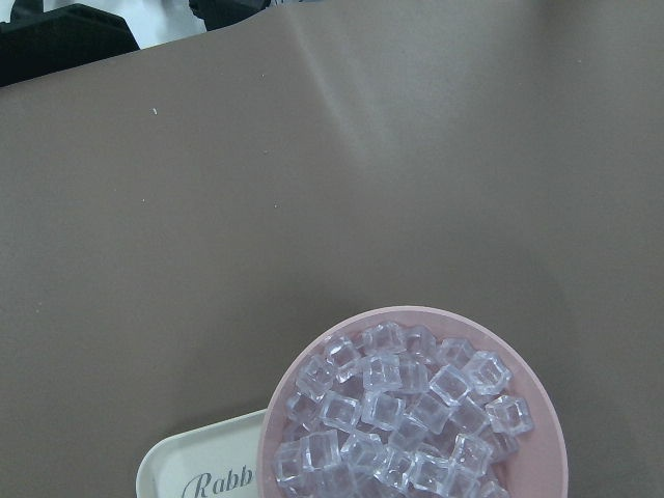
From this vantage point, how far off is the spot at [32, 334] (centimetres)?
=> around 42.0 cm
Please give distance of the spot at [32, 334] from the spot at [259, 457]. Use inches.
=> around 9.9 in
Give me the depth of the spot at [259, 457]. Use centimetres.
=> around 30.6 cm
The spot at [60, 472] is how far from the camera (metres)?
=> around 0.390 m
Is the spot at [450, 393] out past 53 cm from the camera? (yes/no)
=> no
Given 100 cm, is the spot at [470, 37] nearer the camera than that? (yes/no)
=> yes
